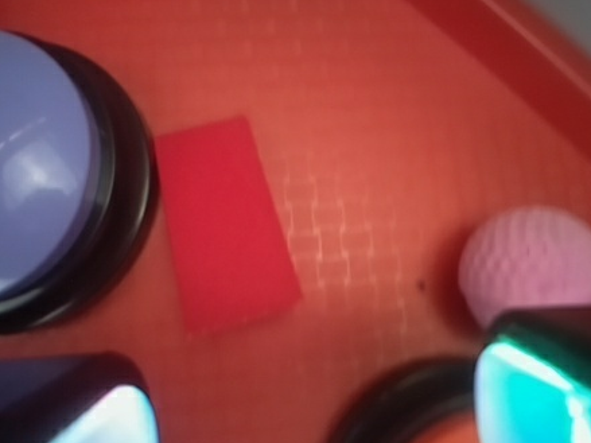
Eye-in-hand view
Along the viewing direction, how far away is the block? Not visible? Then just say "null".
4.8in
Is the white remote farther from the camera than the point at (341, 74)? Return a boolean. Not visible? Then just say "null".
null
